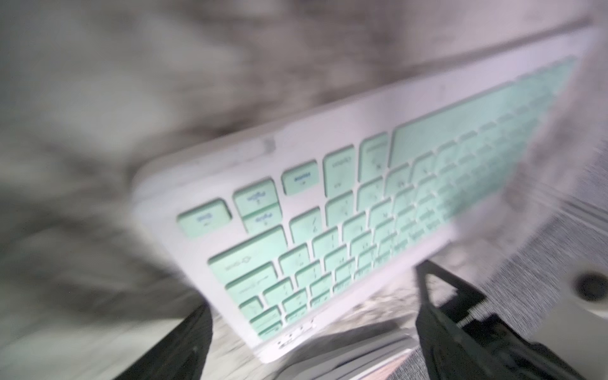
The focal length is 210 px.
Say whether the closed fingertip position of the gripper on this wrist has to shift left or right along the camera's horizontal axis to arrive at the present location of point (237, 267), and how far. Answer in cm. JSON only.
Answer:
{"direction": "left", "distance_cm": 2.9}

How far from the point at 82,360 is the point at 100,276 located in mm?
42

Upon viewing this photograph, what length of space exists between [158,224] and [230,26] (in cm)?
5.1

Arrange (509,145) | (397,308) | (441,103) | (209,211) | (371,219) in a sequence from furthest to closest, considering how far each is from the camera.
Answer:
(397,308)
(509,145)
(371,219)
(441,103)
(209,211)

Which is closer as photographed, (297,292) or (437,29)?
(437,29)

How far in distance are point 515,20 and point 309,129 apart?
93 millimetres

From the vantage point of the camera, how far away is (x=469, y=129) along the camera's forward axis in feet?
0.349

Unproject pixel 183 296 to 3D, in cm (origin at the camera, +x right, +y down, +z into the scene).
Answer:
(-5.0, 3.8, 8.4)

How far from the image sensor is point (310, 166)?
7.4 cm

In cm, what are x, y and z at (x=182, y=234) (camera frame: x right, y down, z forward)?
(-3.9, 1.2, 6.5)

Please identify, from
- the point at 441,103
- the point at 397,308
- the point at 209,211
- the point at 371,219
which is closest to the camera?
the point at 209,211

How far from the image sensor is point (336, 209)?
93 mm

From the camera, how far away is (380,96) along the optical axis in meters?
0.072

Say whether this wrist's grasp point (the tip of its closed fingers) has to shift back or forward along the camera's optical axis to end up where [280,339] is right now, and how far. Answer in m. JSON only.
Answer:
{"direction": "forward", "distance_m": 0.040}

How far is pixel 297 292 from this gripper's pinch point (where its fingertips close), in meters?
0.020

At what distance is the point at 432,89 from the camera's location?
0.265 feet

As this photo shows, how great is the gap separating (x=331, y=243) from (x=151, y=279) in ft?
0.238

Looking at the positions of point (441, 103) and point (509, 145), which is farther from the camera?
point (509, 145)

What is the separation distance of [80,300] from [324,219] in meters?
0.083

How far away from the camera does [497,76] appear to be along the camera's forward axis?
0.094 meters

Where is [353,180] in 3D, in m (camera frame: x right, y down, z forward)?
(0.018, -0.005, 0.088)

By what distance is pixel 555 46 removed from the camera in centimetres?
10.3

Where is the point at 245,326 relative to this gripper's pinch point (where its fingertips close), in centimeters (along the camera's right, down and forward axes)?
(-3.4, 1.3, 1.3)

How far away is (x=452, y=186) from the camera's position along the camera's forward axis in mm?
132

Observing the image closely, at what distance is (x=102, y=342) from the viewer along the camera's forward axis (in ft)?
0.253

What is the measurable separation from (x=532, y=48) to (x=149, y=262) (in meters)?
0.175

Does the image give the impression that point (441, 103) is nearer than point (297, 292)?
Yes
